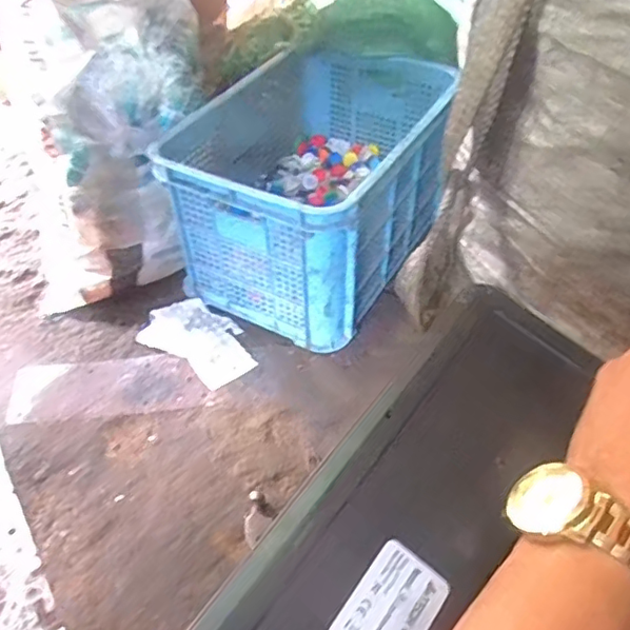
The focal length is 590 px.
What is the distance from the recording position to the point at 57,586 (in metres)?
0.76

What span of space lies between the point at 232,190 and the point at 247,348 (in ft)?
1.00

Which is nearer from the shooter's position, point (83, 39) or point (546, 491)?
point (546, 491)

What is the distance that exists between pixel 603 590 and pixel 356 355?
2.635 feet

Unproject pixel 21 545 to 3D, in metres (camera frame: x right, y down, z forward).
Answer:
(-0.388, 0.304, 0.786)

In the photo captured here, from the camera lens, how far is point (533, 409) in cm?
36.8

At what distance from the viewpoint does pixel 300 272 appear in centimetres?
91.4

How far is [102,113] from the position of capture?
92.3 cm

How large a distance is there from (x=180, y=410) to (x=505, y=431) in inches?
26.93

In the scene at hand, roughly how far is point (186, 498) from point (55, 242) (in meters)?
0.61

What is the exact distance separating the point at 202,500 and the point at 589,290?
1.890 feet

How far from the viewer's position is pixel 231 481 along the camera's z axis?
86.4 centimetres

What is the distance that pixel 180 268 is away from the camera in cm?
109.7

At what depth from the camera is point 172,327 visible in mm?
1048

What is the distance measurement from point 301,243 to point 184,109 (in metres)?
0.35

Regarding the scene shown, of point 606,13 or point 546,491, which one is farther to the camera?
point 606,13

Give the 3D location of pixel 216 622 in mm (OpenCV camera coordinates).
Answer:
(-46, 144, 279)

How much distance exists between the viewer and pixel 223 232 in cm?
93.7

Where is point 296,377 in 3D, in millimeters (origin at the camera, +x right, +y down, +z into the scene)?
(-31, 105, 997)

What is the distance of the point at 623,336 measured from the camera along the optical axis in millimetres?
642

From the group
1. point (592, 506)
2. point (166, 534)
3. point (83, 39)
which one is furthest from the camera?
point (83, 39)

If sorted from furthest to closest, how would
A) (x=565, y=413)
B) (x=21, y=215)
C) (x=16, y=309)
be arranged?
(x=21, y=215)
(x=16, y=309)
(x=565, y=413)

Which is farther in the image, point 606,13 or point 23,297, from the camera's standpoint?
point 23,297
